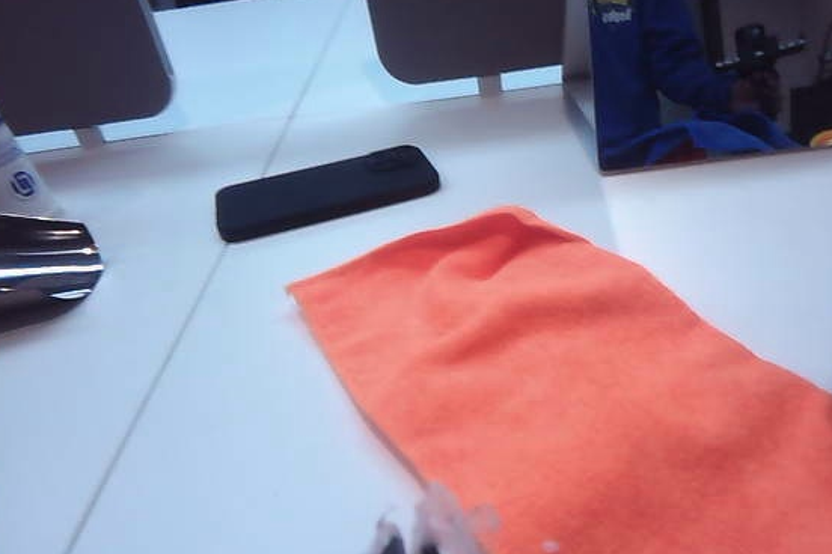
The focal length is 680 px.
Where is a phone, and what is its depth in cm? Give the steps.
Position in the image: (270, 205)
Edge pixels: (216, 218), (432, 166)
Size in pixels = sqrt((432 - 216)^2 + (218 - 166)^2) = 222 px
Real size ≈ 16.0 cm
Distance from the camera = focal length * real size / size in pixels = 680 * 16.0 / 222 = 49.0 cm
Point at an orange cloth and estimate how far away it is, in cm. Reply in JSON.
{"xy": [689, 496], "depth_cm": 24.2}
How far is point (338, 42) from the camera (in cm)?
91.6
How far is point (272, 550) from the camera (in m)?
0.26
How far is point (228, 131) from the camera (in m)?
0.67
